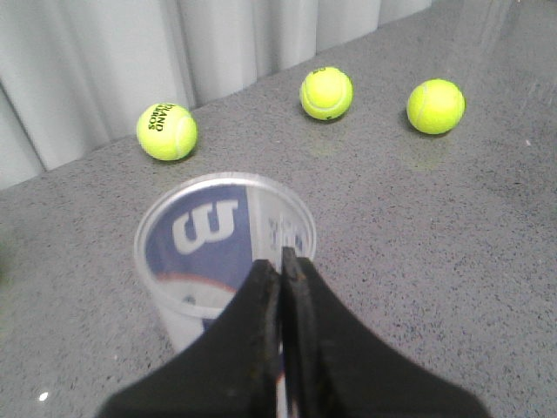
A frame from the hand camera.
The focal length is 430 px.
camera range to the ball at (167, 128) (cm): 49.0
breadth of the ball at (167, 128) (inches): 2.7
